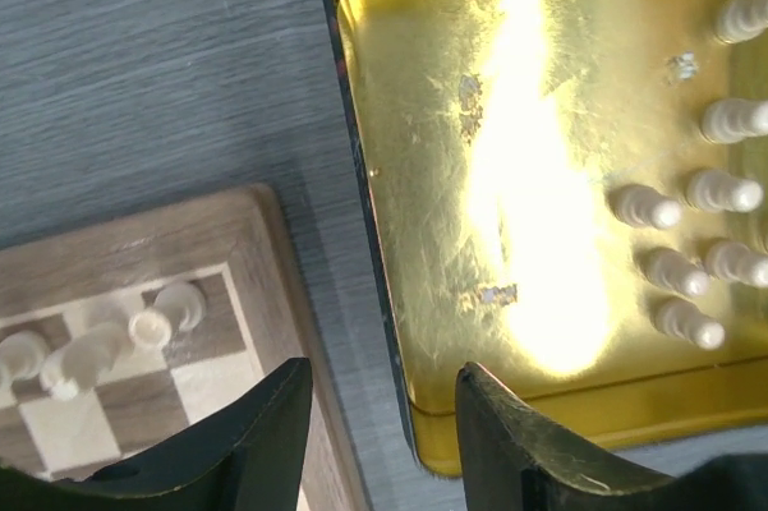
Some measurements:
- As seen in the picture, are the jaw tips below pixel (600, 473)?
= no
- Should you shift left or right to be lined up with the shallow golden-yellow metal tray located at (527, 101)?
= right
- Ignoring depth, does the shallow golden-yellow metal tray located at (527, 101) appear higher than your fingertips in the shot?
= yes
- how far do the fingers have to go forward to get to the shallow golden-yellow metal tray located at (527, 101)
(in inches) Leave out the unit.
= 4.2
